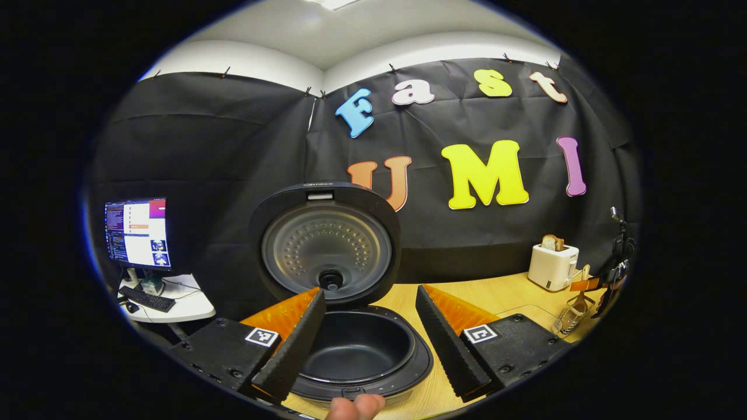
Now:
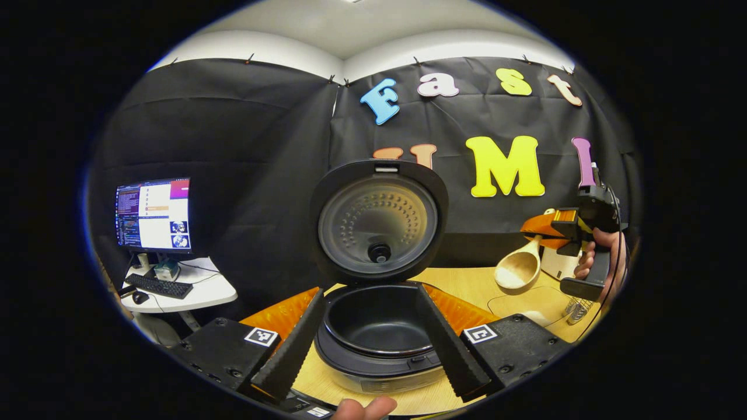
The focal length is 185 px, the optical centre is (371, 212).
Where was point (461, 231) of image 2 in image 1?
[439, 246]
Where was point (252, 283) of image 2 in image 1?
[231, 300]
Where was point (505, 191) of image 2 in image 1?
[485, 201]
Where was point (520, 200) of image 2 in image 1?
[502, 210]
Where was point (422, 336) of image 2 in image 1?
[386, 360]
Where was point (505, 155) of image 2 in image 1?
[484, 162]
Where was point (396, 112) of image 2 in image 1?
[370, 124]
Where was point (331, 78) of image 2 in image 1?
[308, 90]
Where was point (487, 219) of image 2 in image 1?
[466, 231]
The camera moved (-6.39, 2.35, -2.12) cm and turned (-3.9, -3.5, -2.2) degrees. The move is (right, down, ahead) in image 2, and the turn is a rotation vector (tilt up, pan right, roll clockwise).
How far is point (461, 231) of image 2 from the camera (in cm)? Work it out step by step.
In image 1: (439, 246)
Lens distortion: too large to triangulate
Depth ~ 69.0 cm
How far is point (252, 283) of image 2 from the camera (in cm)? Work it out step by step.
In image 1: (231, 300)
Lens distortion: too large to triangulate
Depth ~ 72.9 cm
